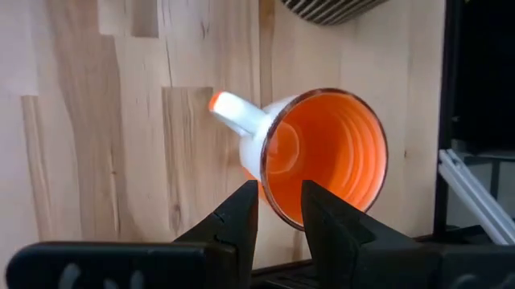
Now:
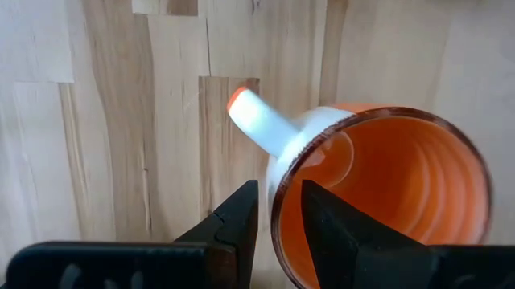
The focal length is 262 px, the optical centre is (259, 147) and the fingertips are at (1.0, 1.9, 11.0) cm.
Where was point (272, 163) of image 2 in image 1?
[248, 142]
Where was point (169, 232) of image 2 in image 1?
[138, 232]
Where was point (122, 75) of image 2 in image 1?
[90, 88]
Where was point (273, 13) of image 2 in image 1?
[220, 38]
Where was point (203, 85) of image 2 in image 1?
[165, 94]
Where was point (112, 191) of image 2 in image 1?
[78, 197]
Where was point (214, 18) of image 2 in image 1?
[173, 39]
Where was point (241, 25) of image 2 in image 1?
[195, 46]
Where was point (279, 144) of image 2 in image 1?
[255, 125]
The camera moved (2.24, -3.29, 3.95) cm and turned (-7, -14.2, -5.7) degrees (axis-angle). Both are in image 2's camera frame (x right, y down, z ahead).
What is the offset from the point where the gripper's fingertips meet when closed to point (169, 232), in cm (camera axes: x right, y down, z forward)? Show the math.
In image 1: (138, 232)
Lens distortion: small
Corrected for the turn = (138, 232) rotated by (7, 14.2, 5.7) degrees = (207, 185)
Disparity in y = 185 − 232 = -47 px
Pixels from centre = 185 − 147 = 38 px
Depth = (focal length × move down − pixels from centre × move ahead) ÷ disparity = (262 × (-3.29) − 38 × 3.95) ÷ (-47) = (-861.98 − 150.1) ÷ (-47) = -1012.08 ÷ (-47) = 21.5 cm
Right of the camera = (x − centre x) × depth ÷ focal length = (169 − 259) × 21.5 ÷ 262 = -7.4 cm
Down from the camera = (y − centre y) × depth ÷ focal length = (232 − 147) × 21.5 ÷ 262 = 7.0 cm
Offset = (right, down, depth) − fingertips = (-7.4, 7.0, 21.5) − (1.0, 1.9, 11.0) = (-8.4, 5.1, 10.5) cm
Between the fingers? no
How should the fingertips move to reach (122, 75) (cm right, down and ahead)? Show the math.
In image 1: (90, 88)
Lens distortion: small
Corrected for the turn = (90, 88) rotated by (7, 14.2, 5.7) degrees = (174, 50)
Disparity in x = 174 − 122 = 52 px
Pixels from centre = 174 − 259 = -85 px
Depth = (focal length × move right − pixels from centre × move ahead) ÷ disparity = (262 × 2.24 − (-85) × 3.95) ÷ 52 = (586.88 − (-335.75)) ÷ 52 = 922.63 ÷ 52 = 17.7 cm
Right of the camera = (x − centre x) × depth ÷ focal length = (122 − 259) × 17.7 ÷ 262 = -9.3 cm
Down from the camera = (y − centre y) × depth ÷ focal length = (75 − 147) × 17.7 ÷ 262 = -4.9 cm
Offset = (right, down, depth) − fingertips = (-9.3, -4.9, 17.7) − (1.0, 1.9, 11.0) = (-10.3, -6.8, 6.7) cm
Between the fingers? no
